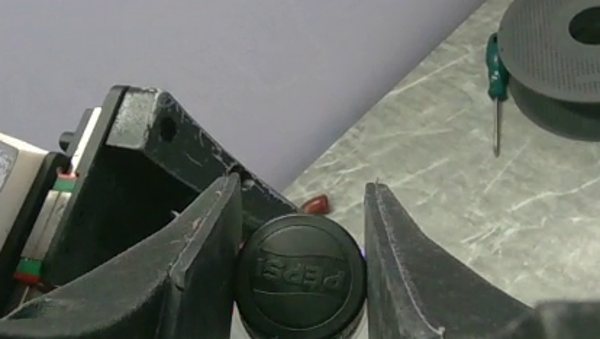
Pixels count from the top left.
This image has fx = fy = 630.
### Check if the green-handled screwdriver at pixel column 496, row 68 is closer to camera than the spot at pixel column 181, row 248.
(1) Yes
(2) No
2

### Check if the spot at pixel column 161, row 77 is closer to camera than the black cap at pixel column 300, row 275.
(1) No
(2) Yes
1

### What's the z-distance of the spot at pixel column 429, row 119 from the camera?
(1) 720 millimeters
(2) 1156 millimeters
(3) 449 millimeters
1

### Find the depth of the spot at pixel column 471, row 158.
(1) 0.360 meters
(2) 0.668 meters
2

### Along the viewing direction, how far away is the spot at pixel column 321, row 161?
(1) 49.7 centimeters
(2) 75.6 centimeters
2

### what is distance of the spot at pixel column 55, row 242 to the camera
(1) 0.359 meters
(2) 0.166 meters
2

